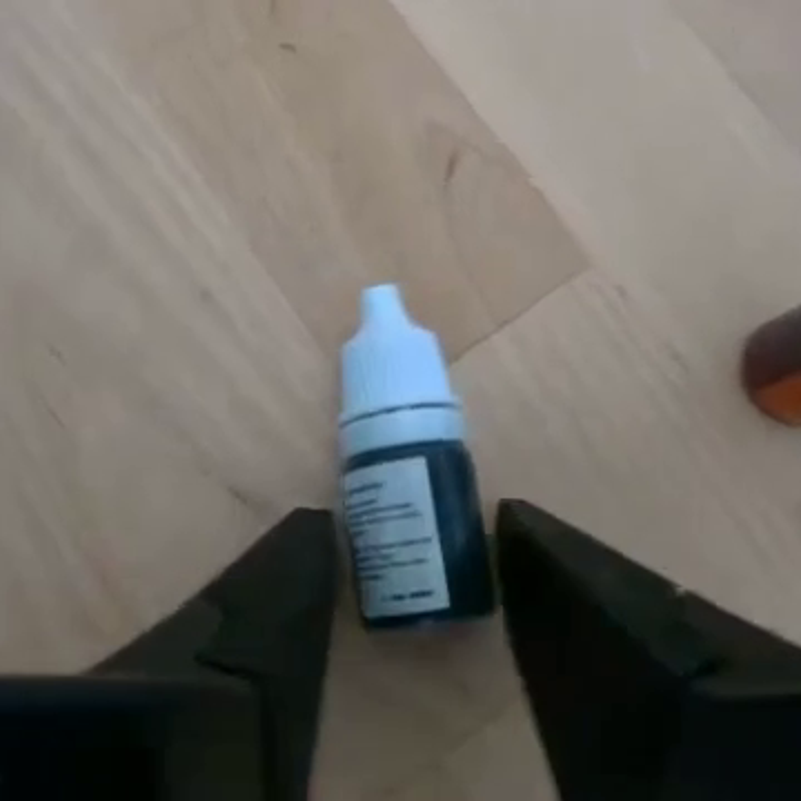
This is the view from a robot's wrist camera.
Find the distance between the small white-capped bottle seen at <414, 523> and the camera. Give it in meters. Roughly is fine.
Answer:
It's roughly 0.09 meters from the lens.
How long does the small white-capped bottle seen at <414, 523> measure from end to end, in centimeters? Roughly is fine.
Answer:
I'd put the small white-capped bottle seen at <414, 523> at 5 centimeters.
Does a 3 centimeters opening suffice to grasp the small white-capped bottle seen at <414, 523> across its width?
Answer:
Yes
